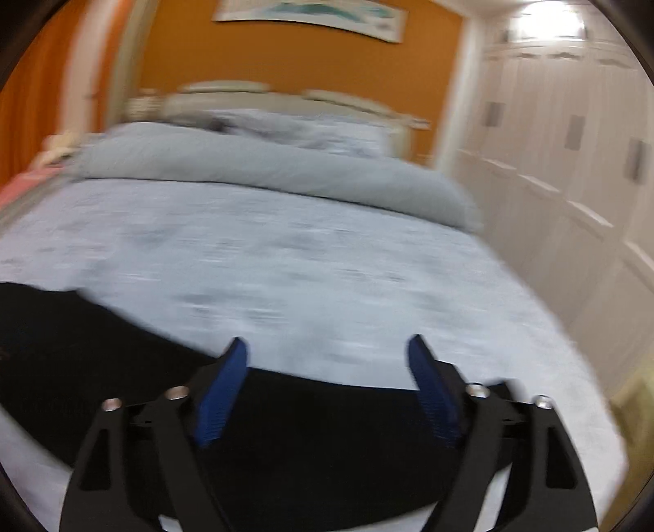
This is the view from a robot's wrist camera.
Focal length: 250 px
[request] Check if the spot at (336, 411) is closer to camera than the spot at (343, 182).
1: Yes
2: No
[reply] 1
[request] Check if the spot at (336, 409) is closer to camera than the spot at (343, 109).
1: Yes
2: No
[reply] 1
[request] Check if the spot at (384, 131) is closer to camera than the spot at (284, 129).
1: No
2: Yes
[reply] 1
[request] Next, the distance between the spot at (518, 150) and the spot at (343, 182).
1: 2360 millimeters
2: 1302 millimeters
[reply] 2
